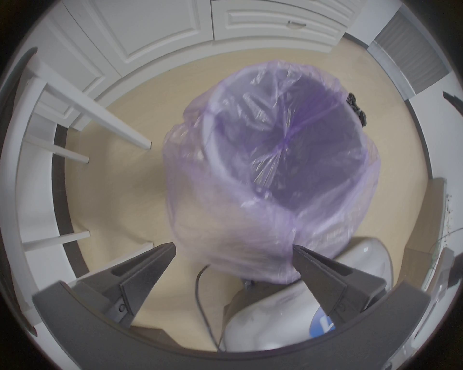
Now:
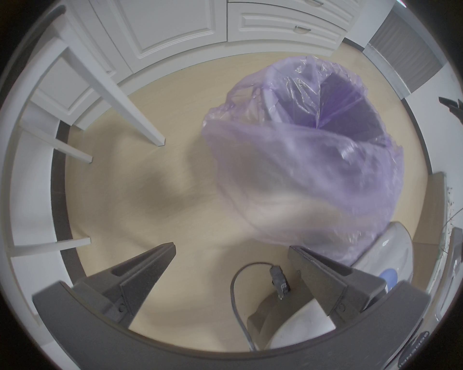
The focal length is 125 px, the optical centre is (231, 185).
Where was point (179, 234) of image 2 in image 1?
[164, 229]
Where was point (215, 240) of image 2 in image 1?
[195, 235]
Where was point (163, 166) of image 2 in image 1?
[150, 168]
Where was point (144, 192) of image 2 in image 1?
[134, 192]
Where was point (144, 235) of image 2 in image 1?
[135, 229]
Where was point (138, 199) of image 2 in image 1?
[130, 198]
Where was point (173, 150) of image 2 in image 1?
[159, 153]
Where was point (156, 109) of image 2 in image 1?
[144, 112]
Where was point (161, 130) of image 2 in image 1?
[148, 134]
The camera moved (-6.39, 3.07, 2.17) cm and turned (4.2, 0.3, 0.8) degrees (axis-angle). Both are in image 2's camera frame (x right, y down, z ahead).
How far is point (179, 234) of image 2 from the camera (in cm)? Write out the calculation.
In image 1: (164, 229)
Lens distortion: too large to triangulate
Depth ≈ 31.5 cm
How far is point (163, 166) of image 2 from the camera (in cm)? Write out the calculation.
In image 1: (150, 168)
Lens distortion: too large to triangulate
Depth ≈ 34.1 cm
